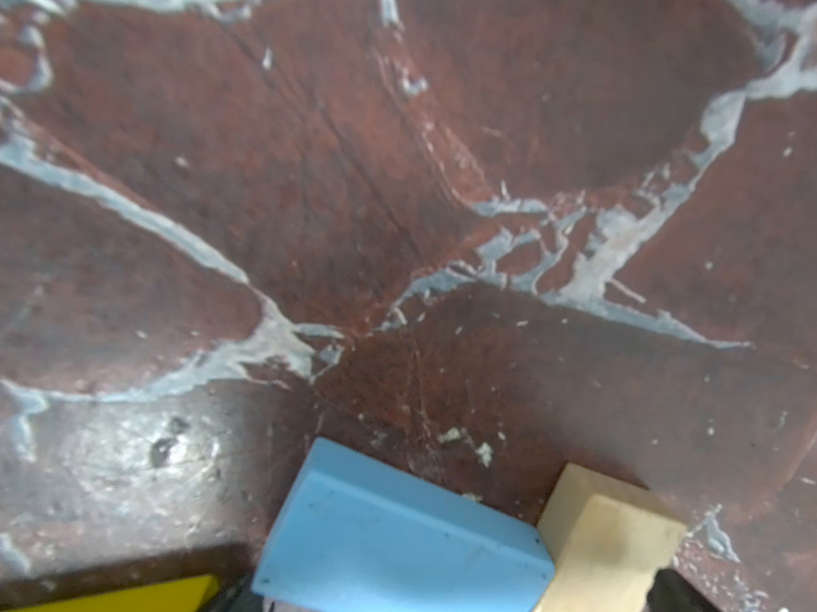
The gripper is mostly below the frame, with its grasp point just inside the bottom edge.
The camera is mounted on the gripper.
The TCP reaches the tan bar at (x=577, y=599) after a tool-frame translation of 1 inch right, 0 inches down and 0 inches forward.
